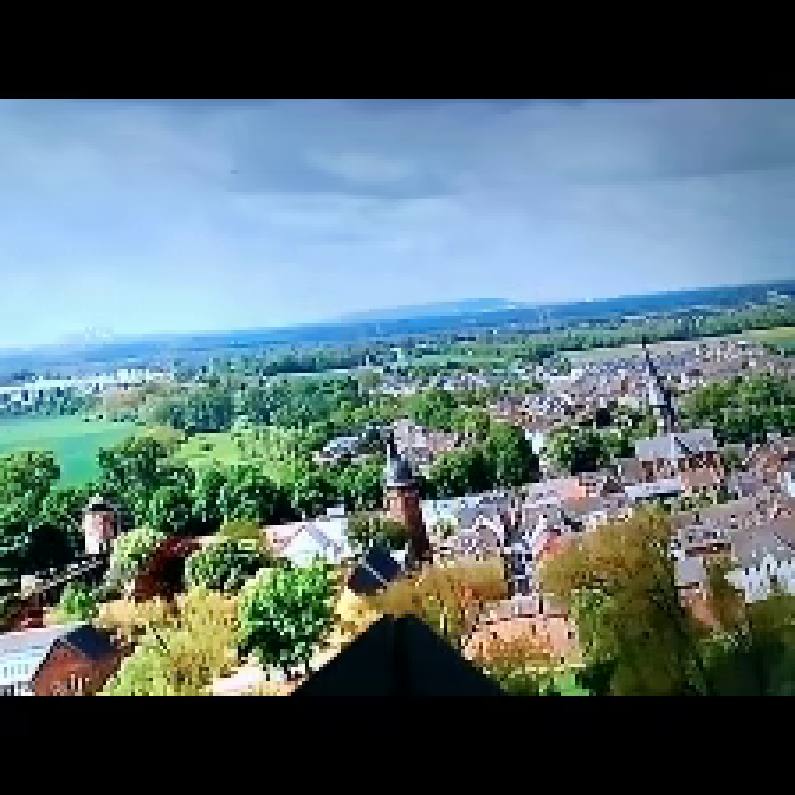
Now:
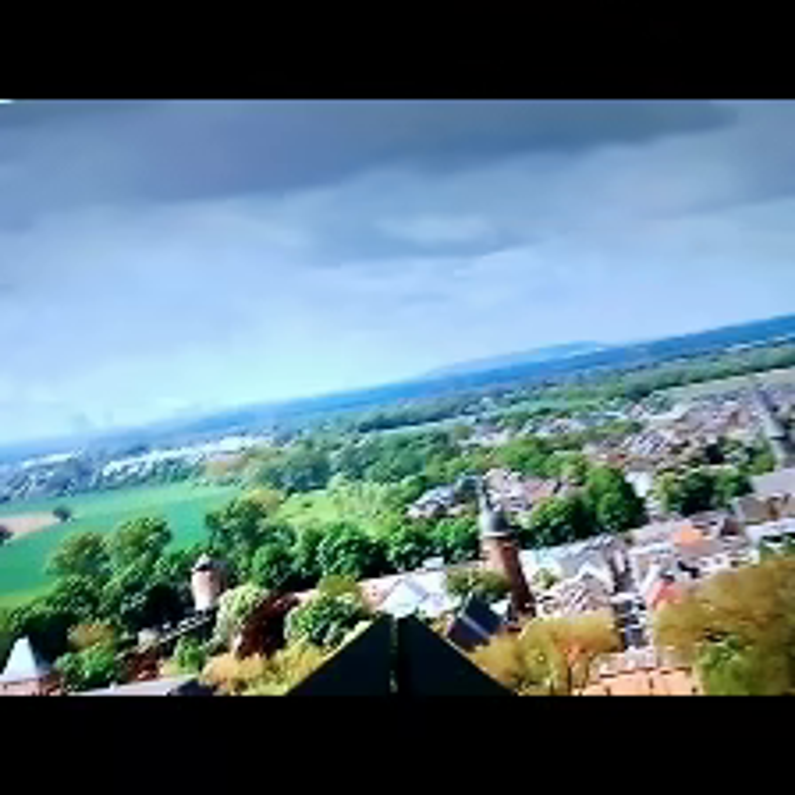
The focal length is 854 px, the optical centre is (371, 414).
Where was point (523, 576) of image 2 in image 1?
[423, 526]
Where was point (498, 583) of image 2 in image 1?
[398, 532]
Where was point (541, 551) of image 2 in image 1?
[440, 502]
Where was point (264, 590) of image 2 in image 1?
[161, 534]
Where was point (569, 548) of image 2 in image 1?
[467, 500]
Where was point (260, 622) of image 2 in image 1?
[157, 567]
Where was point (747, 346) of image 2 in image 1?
[642, 316]
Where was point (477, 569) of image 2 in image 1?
[378, 518]
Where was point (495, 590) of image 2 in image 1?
[394, 539]
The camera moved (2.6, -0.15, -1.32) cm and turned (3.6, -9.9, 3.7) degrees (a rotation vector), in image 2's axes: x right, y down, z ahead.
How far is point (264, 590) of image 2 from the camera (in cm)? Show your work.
Match in image 1: (161, 534)
Lens distortion: small
Corrected for the turn = (161, 534) rotated by (-3.6, 9.9, -3.7) degrees = (321, 594)
Shift in x = 321 - 264 = 57 px
Pixels from centre = 321 - 371 = -50 px
Depth = (focal length * move right - pixels from centre * move ahead) / shift = (854 * 2.6 - (-50) * (-1.32)) / 57 = (2220.4 - 66) / 57 = 2154.4 / 57 = 37.8 cm
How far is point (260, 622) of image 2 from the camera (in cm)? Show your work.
Match in image 1: (157, 567)
Lens distortion: small
Corrected for the turn = (157, 567) rotated by (-3.6, 9.9, -3.7) degrees = (319, 627)
Shift in x = 319 - 260 = 59 px
Pixels from centre = 319 - 371 = -52 px
Depth = (focal length * move right - pixels from centre * move ahead) / shift = (854 * 2.6 - (-52) * (-1.32)) / 59 = (2220.4 - 68.64) / 59 = 2151.76 / 59 = 36.5 cm
